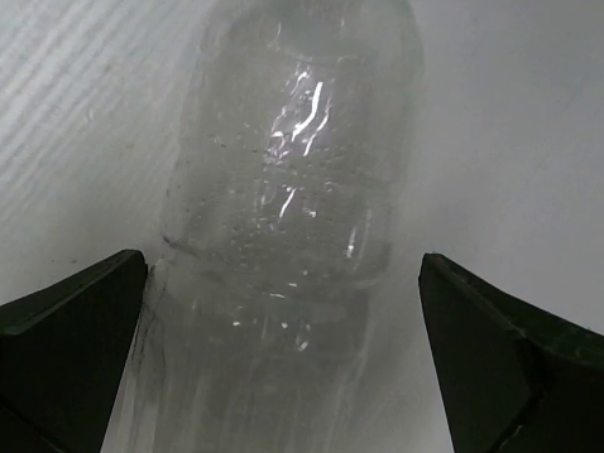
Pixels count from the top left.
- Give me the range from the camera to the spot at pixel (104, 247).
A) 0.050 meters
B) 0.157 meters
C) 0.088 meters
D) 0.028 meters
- B)
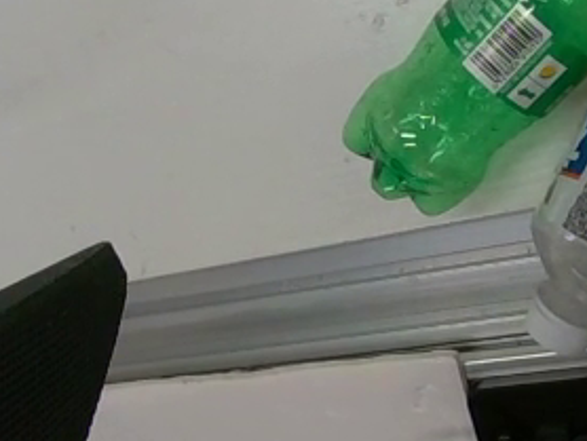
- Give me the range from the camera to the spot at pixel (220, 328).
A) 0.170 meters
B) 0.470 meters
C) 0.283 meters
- B)
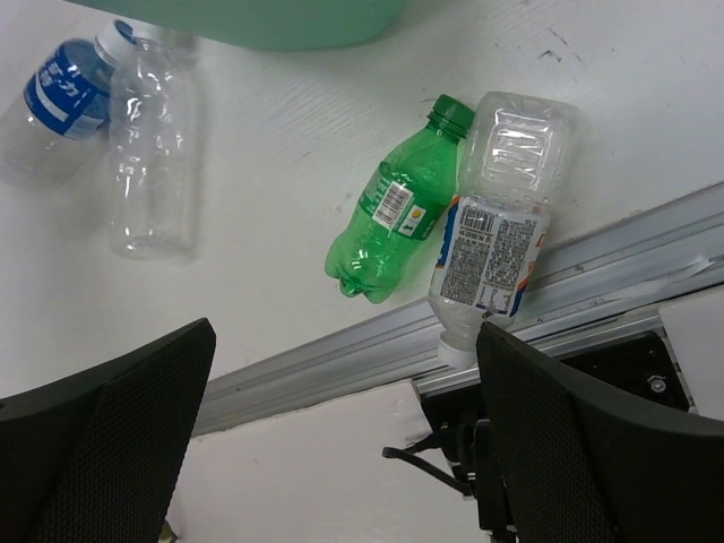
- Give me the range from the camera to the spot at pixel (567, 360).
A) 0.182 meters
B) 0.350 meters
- B)
